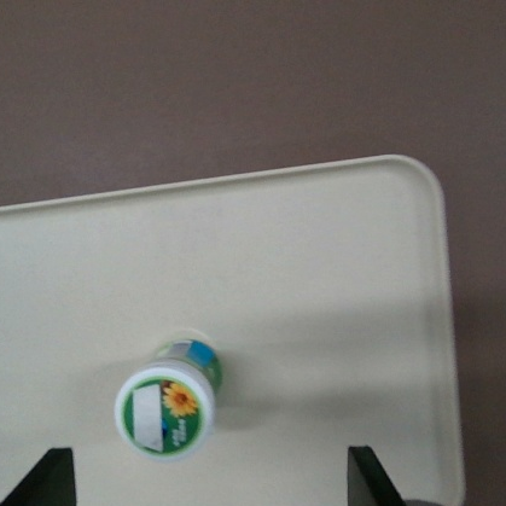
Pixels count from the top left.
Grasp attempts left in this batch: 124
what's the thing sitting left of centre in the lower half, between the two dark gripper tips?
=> small container with a white-rimmed lid
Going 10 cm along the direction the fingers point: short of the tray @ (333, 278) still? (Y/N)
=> Y
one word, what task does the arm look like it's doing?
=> picking
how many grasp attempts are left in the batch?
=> There are 124 grasp attempts left.
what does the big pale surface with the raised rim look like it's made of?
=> It looks like it's made of plastic.
